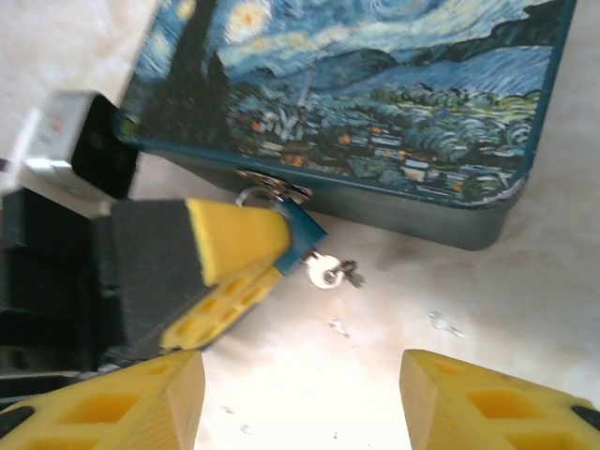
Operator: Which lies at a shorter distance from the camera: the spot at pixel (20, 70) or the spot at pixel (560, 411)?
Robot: The closer one is the spot at pixel (560, 411).
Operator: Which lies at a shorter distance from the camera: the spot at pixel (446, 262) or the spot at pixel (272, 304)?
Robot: The closer one is the spot at pixel (446, 262).
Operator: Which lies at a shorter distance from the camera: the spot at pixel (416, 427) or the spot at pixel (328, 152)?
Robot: The closer one is the spot at pixel (416, 427).
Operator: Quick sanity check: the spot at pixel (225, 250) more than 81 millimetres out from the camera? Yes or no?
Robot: yes
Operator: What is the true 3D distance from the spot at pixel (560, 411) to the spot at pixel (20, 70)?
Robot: They're about 523 millimetres apart.
